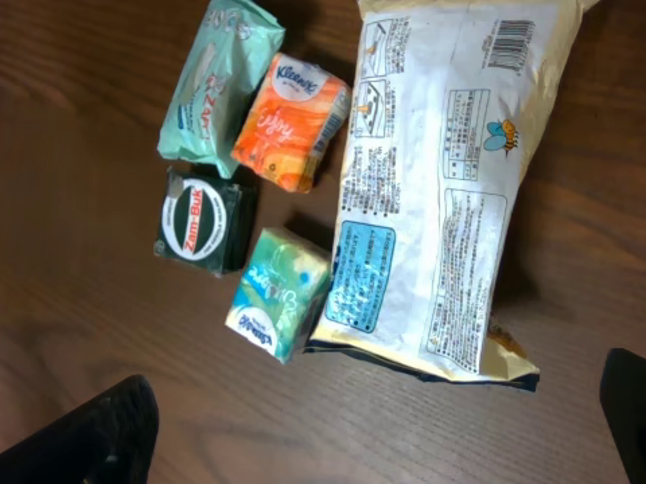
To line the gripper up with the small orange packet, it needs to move 1.6in to the left.
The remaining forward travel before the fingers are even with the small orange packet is 7.7in.
